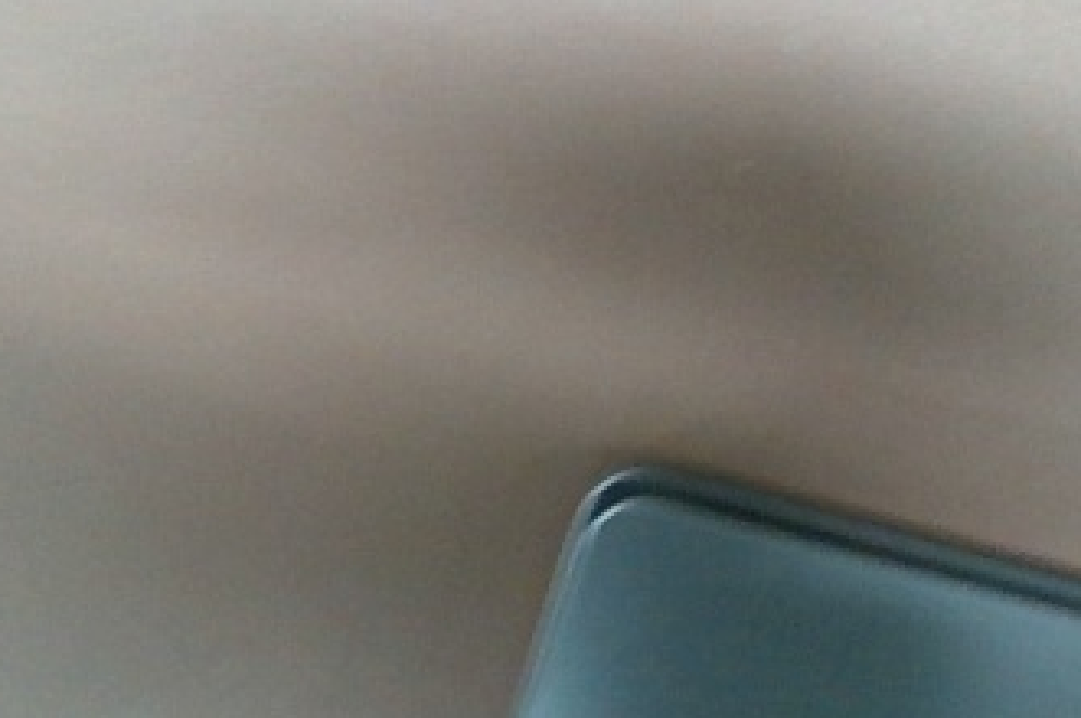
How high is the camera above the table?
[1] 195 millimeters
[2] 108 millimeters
1
